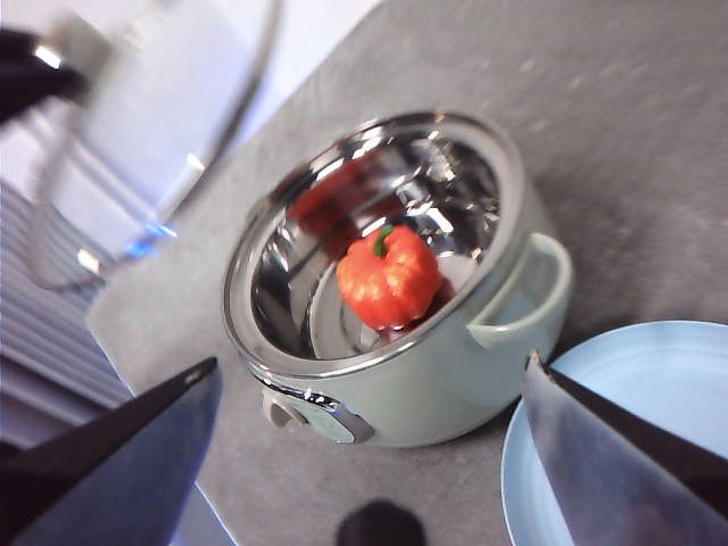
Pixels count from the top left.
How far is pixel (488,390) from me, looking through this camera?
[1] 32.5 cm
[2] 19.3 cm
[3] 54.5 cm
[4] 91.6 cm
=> 1
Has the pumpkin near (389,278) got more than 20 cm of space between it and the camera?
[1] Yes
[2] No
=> 1
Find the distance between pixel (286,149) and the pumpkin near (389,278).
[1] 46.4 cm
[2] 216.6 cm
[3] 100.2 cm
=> 1
